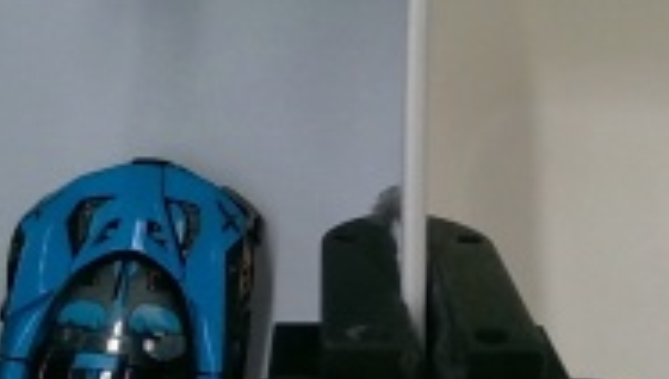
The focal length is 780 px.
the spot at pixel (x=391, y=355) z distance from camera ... 7 cm
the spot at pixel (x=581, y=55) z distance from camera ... 22 cm
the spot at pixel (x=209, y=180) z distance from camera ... 23 cm
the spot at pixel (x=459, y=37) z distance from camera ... 21 cm
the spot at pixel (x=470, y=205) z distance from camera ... 23 cm
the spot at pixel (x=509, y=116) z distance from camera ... 23 cm
